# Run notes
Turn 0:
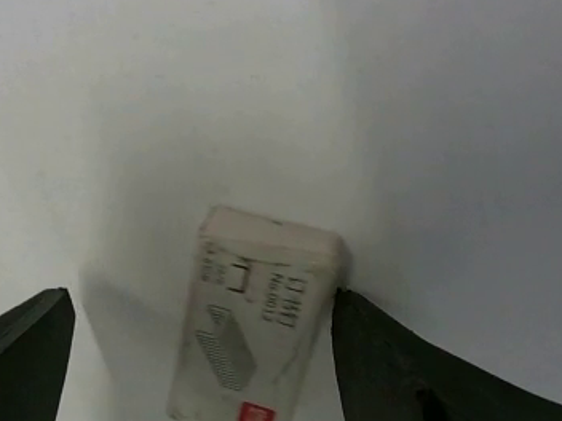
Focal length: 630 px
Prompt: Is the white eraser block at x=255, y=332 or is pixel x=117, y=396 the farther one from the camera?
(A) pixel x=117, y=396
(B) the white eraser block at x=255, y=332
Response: A

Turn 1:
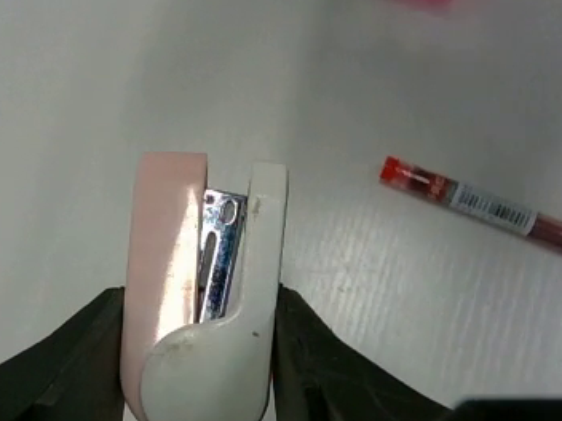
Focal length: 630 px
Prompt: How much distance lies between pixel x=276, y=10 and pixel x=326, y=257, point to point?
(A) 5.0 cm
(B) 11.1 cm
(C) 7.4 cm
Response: B

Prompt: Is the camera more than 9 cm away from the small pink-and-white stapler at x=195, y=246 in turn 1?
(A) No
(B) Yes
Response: B

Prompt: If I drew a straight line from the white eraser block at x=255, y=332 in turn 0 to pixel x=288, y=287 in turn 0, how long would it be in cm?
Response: 1.4 cm

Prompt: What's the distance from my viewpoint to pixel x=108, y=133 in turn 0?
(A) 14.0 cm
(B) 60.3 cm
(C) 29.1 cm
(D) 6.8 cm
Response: A

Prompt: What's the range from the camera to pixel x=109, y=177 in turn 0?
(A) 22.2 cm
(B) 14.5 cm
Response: B

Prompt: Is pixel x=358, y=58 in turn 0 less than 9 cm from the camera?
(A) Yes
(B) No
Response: B

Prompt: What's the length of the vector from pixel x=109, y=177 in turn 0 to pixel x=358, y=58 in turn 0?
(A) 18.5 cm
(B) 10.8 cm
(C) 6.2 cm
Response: C

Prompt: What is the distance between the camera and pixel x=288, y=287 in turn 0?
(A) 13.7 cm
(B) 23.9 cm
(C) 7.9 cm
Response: A

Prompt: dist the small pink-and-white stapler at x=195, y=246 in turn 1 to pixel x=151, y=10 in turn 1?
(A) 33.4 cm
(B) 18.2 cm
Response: B

